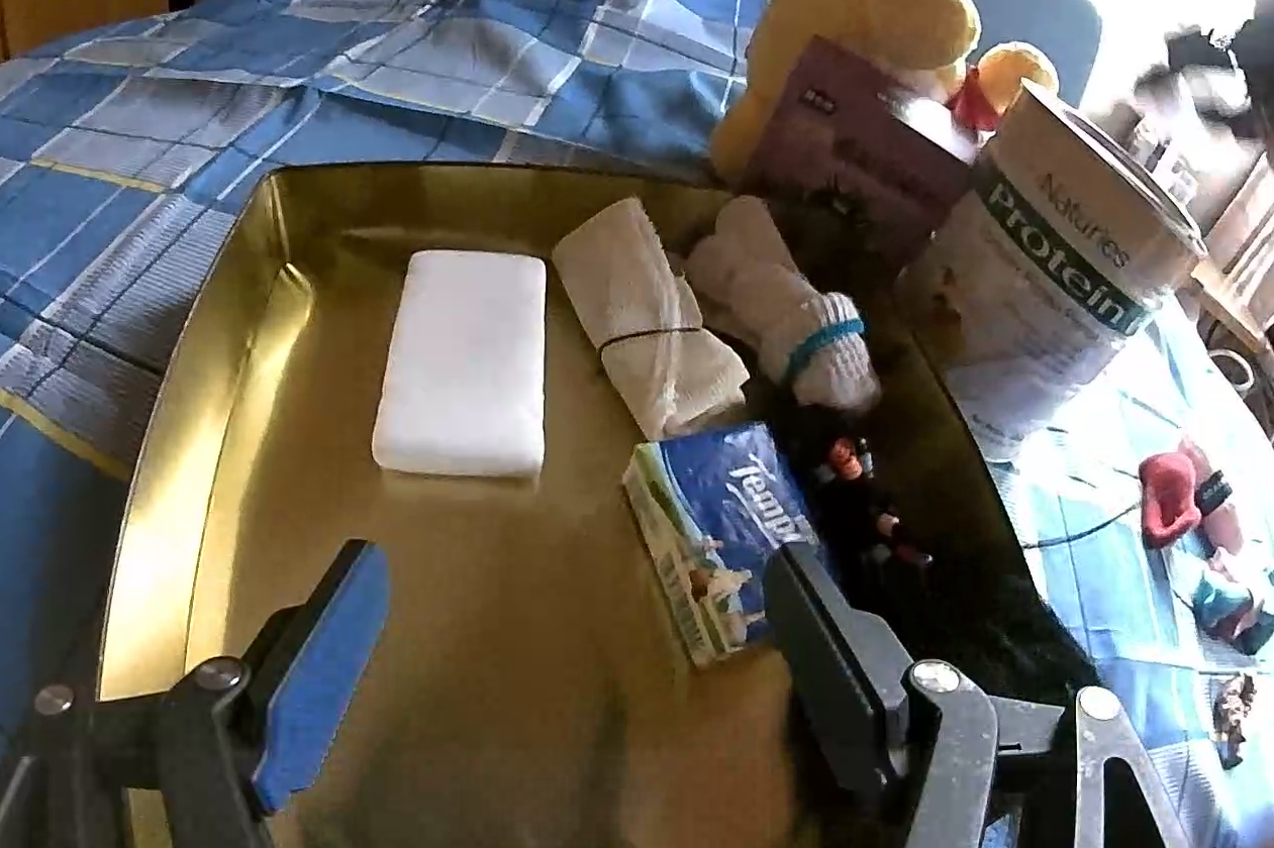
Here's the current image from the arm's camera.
### For the blue tissue pack, the stationary target, which direction must the blue checked cover at pixel (72,261) be moved horizontally in the image?
right

### Is the blue tissue pack less than 4 centimeters wide? (Y/N)
N

### i need to know: does the tray at pixel (531,795) go farther from the camera or closer to the camera when it's moved to the blue checked cover at pixel (72,261)?
farther

### To reach the tray at pixel (531,795), does the blue checked cover at pixel (72,261) need to go left or right, judging by the image?
right

